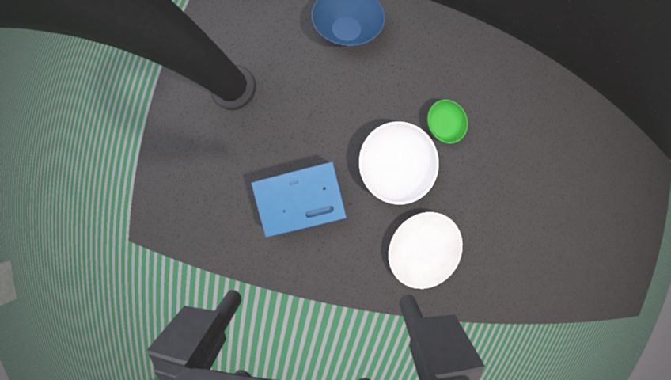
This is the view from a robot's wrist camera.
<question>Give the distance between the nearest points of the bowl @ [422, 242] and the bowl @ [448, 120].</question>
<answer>about 5 in</answer>
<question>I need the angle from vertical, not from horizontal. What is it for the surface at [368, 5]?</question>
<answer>about 33 deg</answer>
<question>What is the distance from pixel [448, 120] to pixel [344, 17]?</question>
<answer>about 12 in</answer>
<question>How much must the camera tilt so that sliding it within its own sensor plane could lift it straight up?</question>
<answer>about 86 deg</answer>
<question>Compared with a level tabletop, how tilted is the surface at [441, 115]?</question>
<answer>about 0 deg</answer>
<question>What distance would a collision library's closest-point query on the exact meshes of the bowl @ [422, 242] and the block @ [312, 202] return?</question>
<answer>about 4 in</answer>
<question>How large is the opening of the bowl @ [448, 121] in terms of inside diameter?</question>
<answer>about 3 in</answer>
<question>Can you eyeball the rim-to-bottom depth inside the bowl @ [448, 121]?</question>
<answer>about 1 in</answer>
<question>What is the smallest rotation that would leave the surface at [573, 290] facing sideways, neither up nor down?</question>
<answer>about 90 deg</answer>
